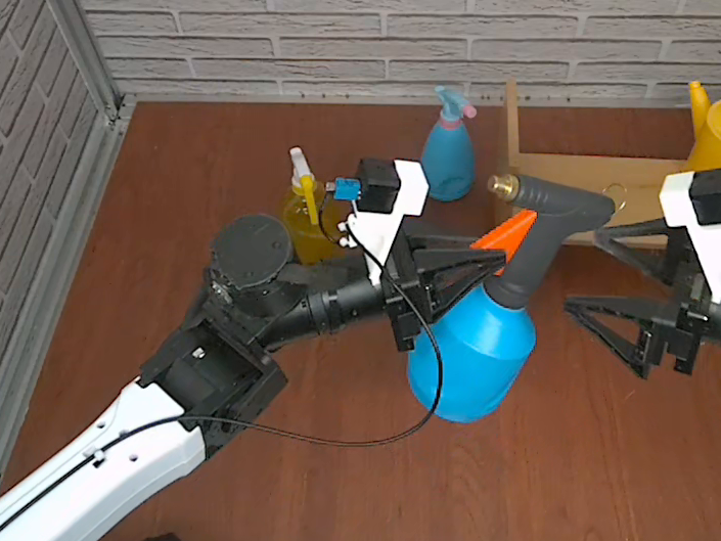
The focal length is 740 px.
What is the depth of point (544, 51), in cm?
119.5
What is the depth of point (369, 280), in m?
0.56
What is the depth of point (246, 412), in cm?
53.2
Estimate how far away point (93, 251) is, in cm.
104.7
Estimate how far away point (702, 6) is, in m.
1.12
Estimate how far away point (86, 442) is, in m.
0.48
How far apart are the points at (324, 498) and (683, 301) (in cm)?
51.9
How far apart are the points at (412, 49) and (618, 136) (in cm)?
36.0
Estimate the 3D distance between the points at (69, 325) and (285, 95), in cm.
50.0
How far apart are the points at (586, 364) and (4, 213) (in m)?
0.78
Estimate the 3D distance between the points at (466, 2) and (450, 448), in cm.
63.5
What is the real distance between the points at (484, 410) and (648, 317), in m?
0.21
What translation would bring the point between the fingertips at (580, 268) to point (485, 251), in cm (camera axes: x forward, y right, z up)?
-1.5, -7.8, 1.6
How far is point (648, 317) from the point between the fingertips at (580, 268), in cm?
9.3
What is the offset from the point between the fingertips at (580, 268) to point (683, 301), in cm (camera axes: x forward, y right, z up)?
-7.4, 5.8, -1.4
